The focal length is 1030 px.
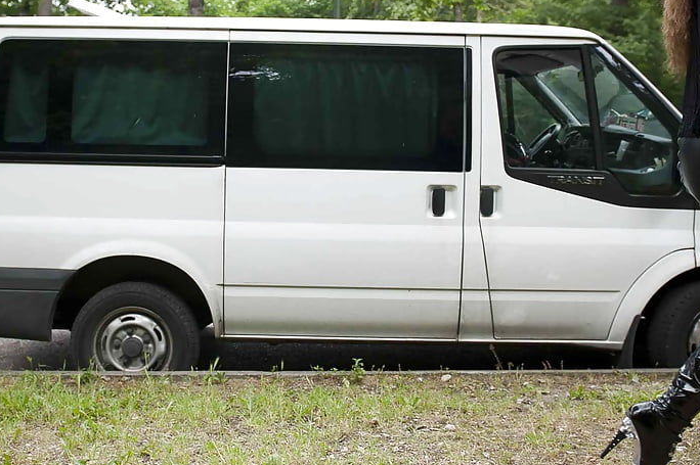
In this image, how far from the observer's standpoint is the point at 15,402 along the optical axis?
16.2ft

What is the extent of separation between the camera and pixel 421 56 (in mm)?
5691

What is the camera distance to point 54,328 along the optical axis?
20.0ft

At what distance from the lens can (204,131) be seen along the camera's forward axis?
224 inches

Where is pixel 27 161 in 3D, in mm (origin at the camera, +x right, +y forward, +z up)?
(-1776, 5729, 388)

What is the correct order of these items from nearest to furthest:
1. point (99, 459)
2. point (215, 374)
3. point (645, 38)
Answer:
point (99, 459), point (215, 374), point (645, 38)

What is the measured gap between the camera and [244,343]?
7.34 m

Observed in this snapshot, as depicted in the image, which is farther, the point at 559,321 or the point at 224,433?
the point at 559,321

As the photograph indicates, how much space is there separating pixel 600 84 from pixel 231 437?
2.81 metres

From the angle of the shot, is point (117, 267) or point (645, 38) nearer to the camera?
point (117, 267)

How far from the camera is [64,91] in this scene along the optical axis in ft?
18.9

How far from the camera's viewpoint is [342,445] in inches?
171

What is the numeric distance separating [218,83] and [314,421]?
2.05 meters

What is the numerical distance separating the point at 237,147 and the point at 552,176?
1.73m

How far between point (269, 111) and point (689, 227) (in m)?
2.41

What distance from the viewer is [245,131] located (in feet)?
18.6

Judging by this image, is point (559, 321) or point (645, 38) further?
point (645, 38)

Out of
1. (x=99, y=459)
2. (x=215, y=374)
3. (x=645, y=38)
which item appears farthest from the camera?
(x=645, y=38)

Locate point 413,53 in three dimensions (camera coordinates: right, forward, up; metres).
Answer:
(0.35, 5.69, 0.99)

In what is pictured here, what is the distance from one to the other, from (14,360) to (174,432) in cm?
272

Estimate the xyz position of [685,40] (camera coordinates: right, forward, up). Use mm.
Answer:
(1154, 3511, 663)

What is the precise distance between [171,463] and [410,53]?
270 cm

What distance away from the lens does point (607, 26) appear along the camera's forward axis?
94.6 feet
